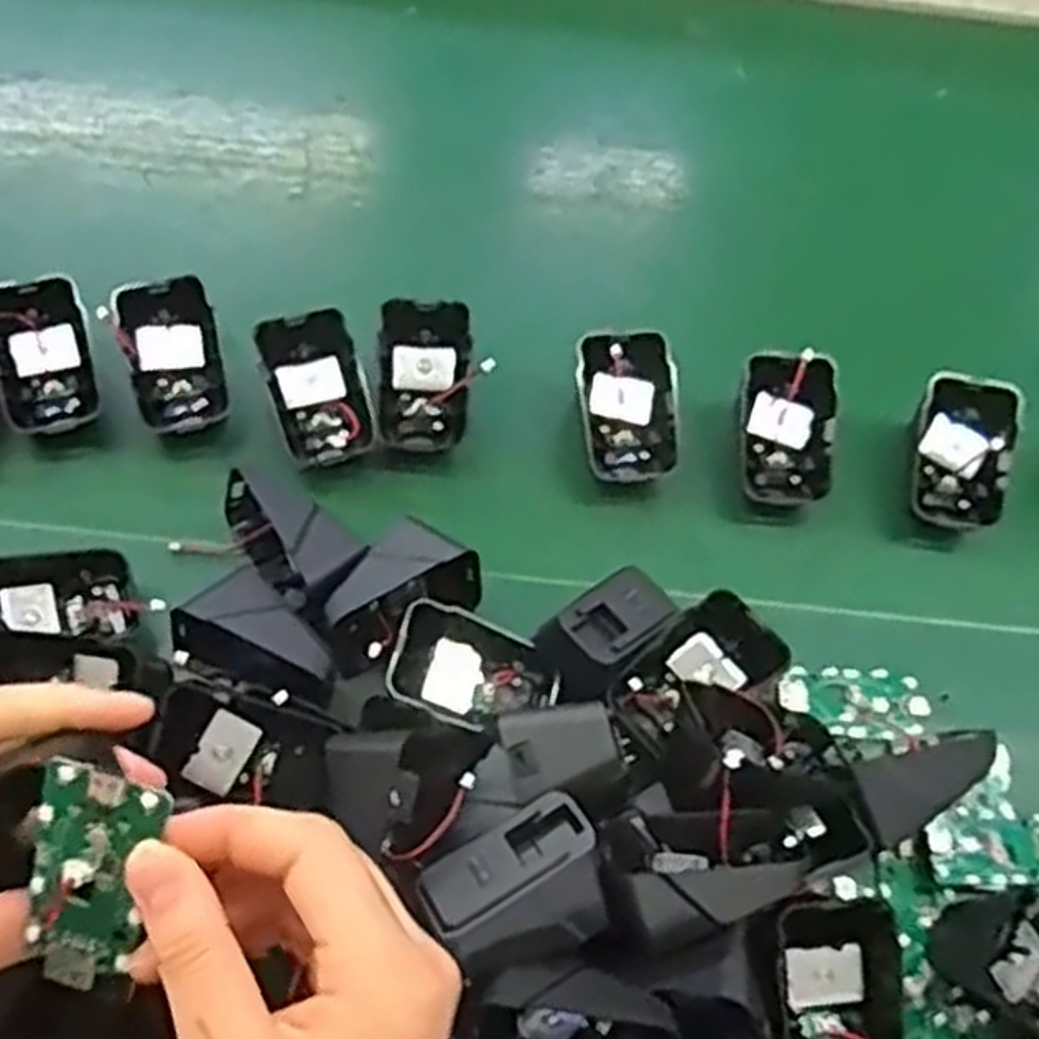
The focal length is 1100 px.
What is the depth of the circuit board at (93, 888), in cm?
28.0
